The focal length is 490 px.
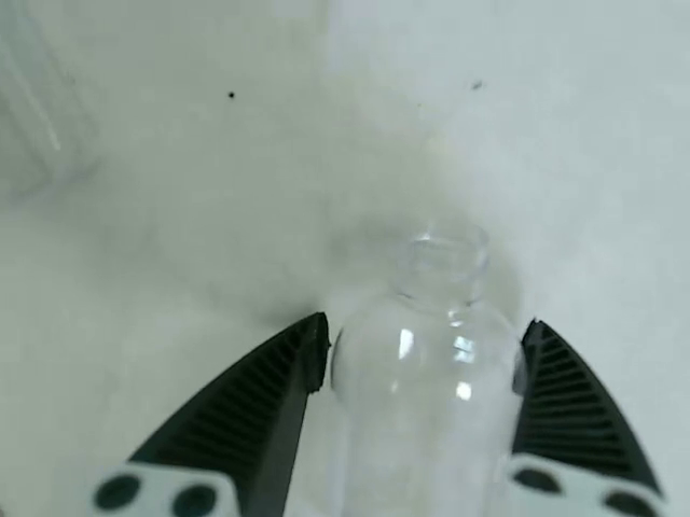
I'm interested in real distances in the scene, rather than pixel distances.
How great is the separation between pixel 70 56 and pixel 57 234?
40 millimetres

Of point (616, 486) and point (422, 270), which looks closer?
point (616, 486)

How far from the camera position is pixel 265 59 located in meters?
0.10

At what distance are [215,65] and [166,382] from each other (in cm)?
8.4

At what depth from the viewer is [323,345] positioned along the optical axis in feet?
0.41

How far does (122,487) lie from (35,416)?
80 millimetres

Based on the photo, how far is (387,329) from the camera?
0.412 ft

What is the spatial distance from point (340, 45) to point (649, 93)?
0.238ft

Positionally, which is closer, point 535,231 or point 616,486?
point 616,486

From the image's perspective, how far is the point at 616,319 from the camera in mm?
137

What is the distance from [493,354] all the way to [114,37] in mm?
113

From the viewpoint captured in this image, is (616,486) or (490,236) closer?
(616,486)

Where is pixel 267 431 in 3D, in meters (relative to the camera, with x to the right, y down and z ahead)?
(-0.013, 0.033, 0.091)

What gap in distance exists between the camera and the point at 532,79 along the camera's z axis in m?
0.11

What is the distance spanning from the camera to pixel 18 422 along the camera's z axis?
0.445 feet

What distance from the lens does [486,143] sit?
0.375 feet

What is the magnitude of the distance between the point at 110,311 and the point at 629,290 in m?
0.14

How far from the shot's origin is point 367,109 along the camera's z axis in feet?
0.36

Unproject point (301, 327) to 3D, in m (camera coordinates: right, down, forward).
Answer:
(-0.009, 0.019, 0.122)

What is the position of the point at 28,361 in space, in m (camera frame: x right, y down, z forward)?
(-0.081, 0.028, 0.129)

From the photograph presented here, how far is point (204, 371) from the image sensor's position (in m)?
0.13
